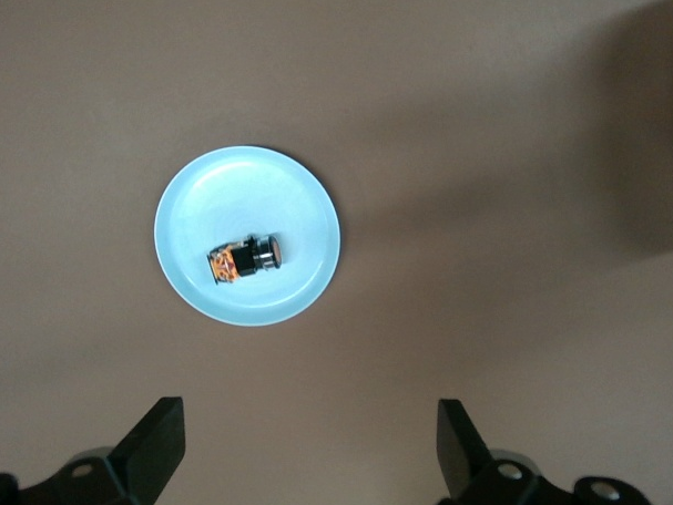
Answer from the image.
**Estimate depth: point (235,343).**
Somewhere near 48.3 cm.

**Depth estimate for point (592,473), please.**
It's about 55.5 cm away.

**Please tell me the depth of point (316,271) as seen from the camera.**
Somewhere near 45.4 cm.

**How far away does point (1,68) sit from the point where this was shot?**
That's 39.8 cm.

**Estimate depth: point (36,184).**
Close to 42.7 cm.

